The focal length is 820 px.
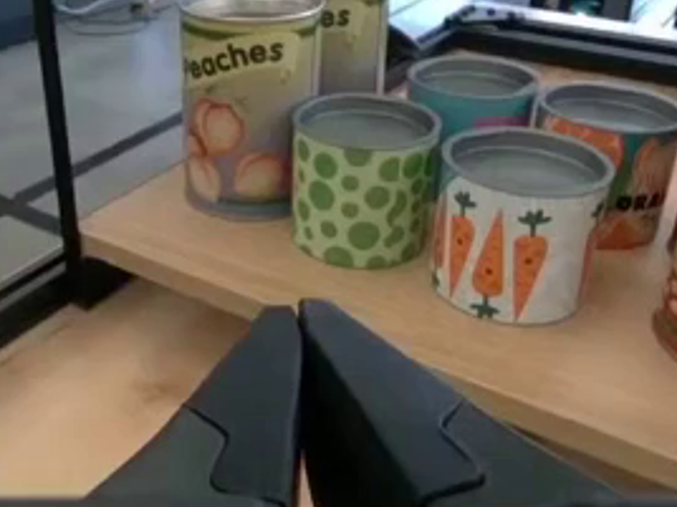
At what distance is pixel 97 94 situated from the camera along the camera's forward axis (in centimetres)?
280.2

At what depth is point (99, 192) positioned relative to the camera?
7.089 feet

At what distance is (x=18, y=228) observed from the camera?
6.444 feet

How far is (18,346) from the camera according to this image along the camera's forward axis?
369mm

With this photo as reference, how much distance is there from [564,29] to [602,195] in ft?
1.74

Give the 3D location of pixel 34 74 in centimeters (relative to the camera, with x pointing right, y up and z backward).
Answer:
(-116.0, 68.1, -295.1)

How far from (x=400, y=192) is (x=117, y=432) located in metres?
0.15

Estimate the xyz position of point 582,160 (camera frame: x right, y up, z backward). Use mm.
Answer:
(94, 37, -335)

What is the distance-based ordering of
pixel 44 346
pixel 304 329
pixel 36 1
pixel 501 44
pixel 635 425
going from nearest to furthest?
pixel 304 329, pixel 635 425, pixel 36 1, pixel 44 346, pixel 501 44

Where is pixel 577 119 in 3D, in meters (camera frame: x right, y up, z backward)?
(0.101, 0.059, -0.369)

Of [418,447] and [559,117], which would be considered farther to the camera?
[559,117]

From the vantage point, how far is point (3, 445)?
1.041 feet

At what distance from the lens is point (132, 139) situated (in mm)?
2466

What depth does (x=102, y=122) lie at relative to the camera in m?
2.58

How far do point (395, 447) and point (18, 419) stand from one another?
300mm

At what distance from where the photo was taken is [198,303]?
1.339 feet

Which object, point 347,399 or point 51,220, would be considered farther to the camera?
point 51,220

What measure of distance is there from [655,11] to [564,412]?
2916mm

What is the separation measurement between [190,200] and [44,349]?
0.10 meters

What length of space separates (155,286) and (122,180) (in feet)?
6.21

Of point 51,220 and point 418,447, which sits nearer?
point 418,447

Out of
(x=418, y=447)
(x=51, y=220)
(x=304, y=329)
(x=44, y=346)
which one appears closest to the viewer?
(x=418, y=447)

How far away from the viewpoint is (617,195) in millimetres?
377
